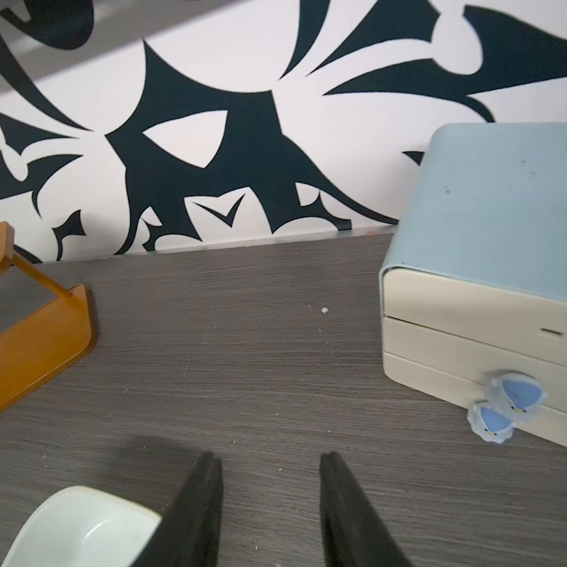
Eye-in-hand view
**Question:** how far left-right is the white storage box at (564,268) relative to the hand
I need it in metres. Format: JSON Positive means right.
**Answer:** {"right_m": 0.139}

**Question:** how far forward along the tool axis is the white storage box relative to the finger tips
I need it in metres. Format: JSON
**Answer:** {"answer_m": 0.082}

